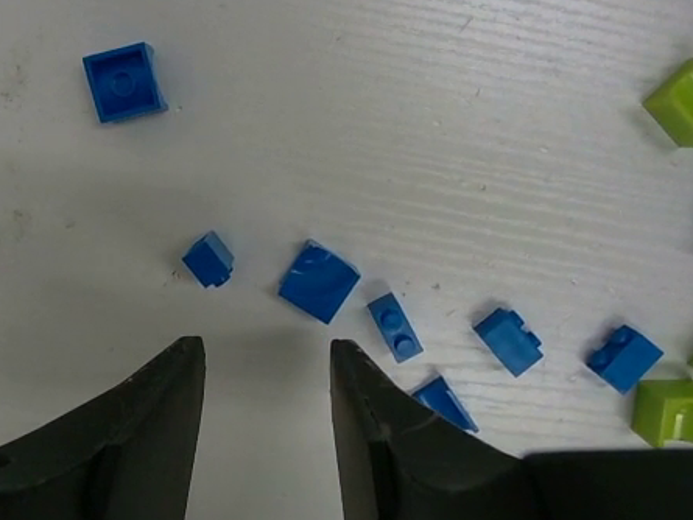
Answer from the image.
(1) If I poke the green brick near (673, 408) on its left side, will it slide toward the centre of the photo?
Solution: no
(2) Is a right pan the correct fix for the green brick near (673, 408) being off-centre?
Solution: yes
